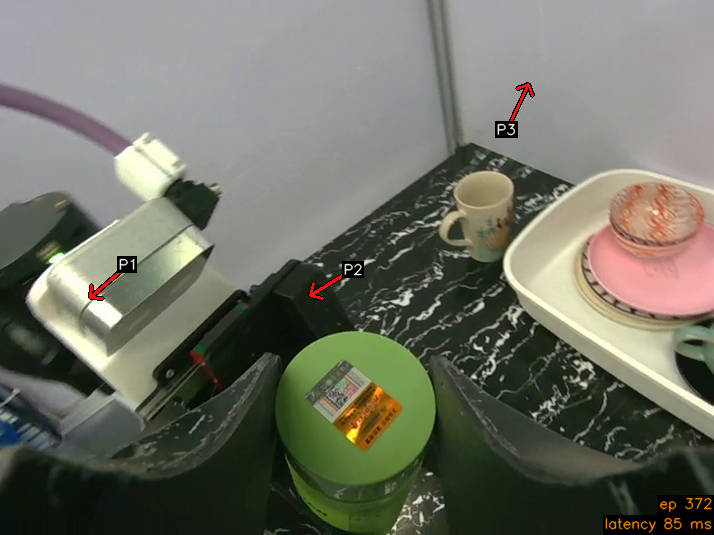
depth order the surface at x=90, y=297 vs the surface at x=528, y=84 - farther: the surface at x=528, y=84
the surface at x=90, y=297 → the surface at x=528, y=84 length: 79.7 centimeters
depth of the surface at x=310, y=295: 18.6 centimeters
